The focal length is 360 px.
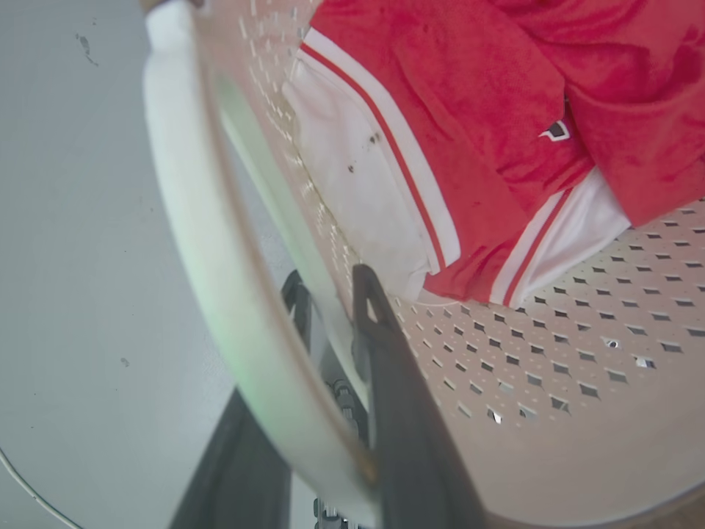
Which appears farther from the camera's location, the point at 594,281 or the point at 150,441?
the point at 150,441

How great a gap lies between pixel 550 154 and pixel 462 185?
65 mm

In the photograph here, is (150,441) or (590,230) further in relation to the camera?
(150,441)

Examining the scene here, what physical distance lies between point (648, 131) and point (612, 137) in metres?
0.020

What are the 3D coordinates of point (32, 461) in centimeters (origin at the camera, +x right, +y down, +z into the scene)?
(-50.0, 31.0, 53.3)

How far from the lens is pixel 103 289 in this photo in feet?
1.595

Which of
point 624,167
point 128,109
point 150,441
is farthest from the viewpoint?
point 150,441

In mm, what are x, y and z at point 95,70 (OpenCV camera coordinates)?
(-316, -239, 416)

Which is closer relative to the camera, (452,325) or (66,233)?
(452,325)

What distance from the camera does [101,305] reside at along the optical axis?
49.2 centimetres

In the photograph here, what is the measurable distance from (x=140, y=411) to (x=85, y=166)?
1.168ft

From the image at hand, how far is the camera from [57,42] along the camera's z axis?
40.4 cm

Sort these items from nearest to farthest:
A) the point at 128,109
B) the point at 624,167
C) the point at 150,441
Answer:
the point at 624,167
the point at 128,109
the point at 150,441

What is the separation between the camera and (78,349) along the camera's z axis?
0.505m

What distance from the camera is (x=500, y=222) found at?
25.3 cm

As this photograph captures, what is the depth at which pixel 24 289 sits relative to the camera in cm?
47.7

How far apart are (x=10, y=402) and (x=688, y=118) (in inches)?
32.85

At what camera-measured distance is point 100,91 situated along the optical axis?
1.384 ft

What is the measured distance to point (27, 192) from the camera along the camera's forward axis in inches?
17.53

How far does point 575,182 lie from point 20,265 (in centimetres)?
65.1

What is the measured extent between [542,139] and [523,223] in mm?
57

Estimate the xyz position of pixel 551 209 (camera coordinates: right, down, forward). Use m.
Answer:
(0.140, -0.038, 0.254)

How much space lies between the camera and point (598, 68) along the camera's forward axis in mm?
217
